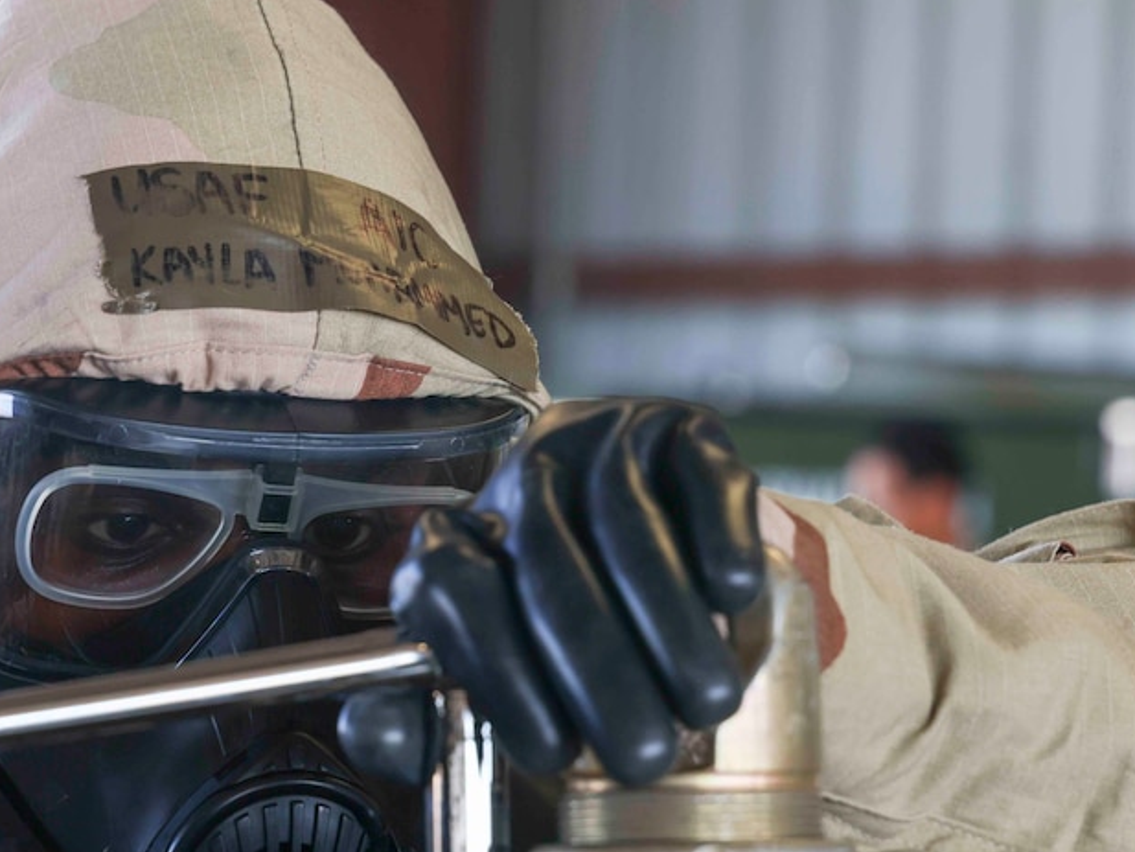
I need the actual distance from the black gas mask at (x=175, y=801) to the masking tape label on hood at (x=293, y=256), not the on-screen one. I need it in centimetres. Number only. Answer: 18.4
